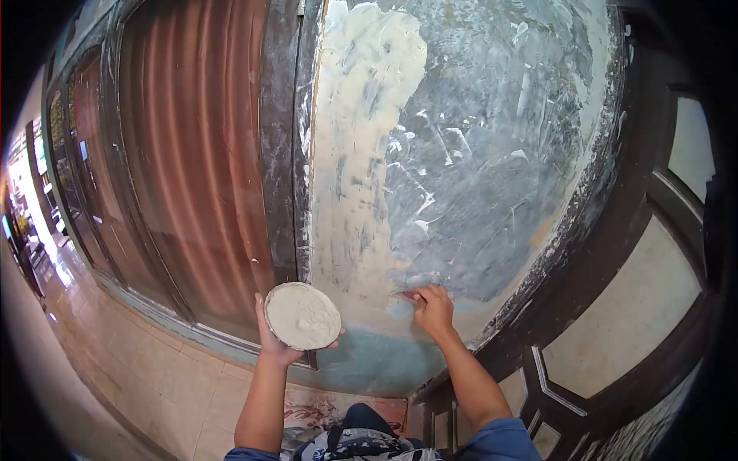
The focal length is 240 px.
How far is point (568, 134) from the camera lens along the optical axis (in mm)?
300

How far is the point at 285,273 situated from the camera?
62.8cm

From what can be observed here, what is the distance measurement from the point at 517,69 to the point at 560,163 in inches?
8.49

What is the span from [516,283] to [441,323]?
0.929ft

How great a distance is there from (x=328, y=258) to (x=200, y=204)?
73.8cm

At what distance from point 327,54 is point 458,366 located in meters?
0.626

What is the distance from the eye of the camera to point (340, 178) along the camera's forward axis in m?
0.439

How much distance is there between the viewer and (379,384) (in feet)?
3.548

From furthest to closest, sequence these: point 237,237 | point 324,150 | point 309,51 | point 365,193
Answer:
point 237,237, point 365,193, point 324,150, point 309,51

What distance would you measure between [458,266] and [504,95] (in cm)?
39.7

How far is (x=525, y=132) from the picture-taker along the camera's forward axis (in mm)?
327

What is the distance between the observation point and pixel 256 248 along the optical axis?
3.186ft

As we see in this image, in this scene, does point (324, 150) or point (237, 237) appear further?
point (237, 237)

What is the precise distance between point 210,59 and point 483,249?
35.85 inches

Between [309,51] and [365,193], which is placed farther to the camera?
[365,193]

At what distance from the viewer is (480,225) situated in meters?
0.461

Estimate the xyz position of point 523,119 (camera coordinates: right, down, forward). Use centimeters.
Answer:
(29.6, -20.9, 31.4)

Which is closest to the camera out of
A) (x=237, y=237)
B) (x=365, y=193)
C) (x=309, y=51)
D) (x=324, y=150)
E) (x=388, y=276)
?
(x=309, y=51)

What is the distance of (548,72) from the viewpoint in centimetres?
24.3

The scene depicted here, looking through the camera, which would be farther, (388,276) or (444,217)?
(388,276)

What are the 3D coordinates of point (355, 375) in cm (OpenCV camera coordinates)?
(-2.2, 69.5, 102.0)

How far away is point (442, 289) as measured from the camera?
53.8cm

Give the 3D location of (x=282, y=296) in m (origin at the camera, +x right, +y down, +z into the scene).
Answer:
(-0.151, 0.121, 0.433)
